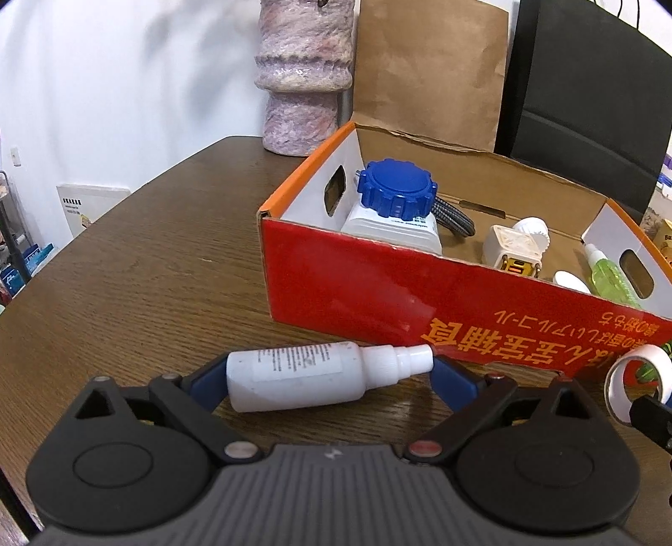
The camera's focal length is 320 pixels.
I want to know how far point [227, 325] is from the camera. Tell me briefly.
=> 18.0 centimeters.
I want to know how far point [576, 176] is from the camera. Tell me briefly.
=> 31.3 centimeters.
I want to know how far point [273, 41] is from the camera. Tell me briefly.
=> 30.6 centimeters.
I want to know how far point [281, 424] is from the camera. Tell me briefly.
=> 13.5 centimeters.
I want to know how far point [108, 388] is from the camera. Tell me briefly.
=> 7.2 centimeters.
